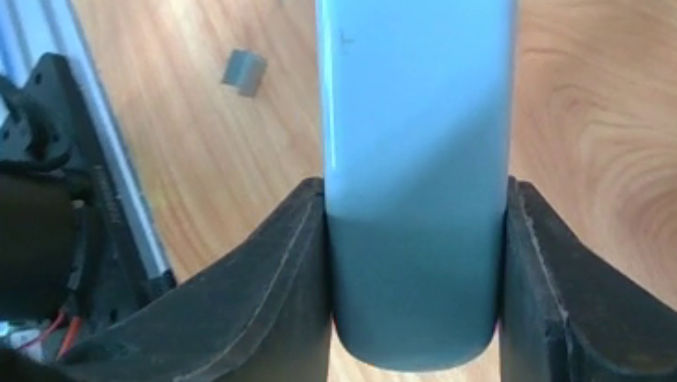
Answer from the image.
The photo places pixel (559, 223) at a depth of 4.6 inches.
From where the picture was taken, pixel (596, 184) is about 7.7 inches away.
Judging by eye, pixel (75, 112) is 14.9 inches from the camera.
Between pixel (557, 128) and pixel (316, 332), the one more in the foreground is pixel (316, 332).
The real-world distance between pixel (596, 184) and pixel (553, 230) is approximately 3.5 inches.
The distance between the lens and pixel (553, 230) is 4.5 inches.
